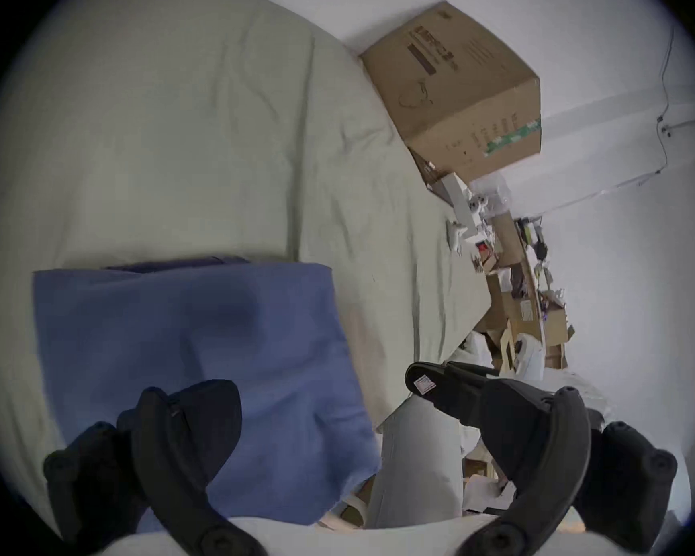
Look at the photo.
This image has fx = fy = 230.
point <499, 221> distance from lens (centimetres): 139.0
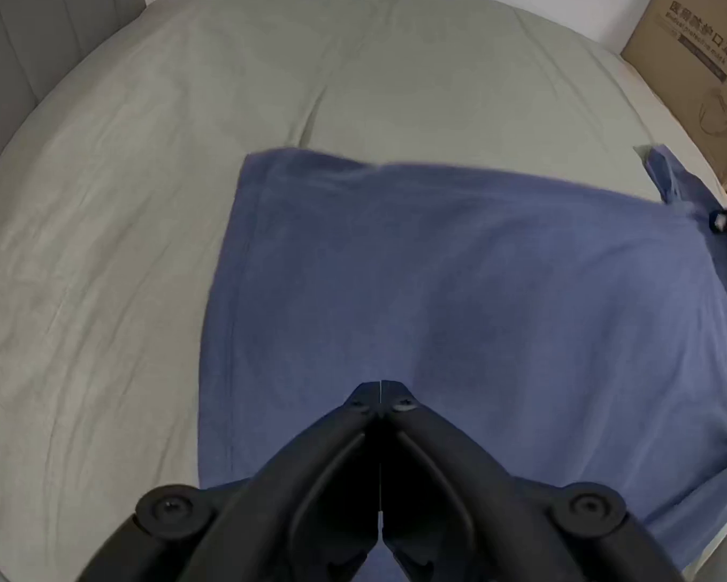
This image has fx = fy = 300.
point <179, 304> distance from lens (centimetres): 16.3
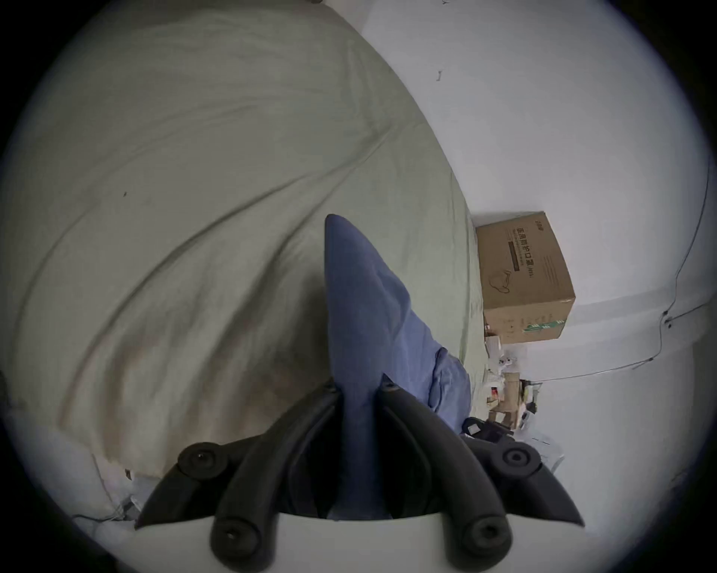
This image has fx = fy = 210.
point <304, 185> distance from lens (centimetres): 15.8
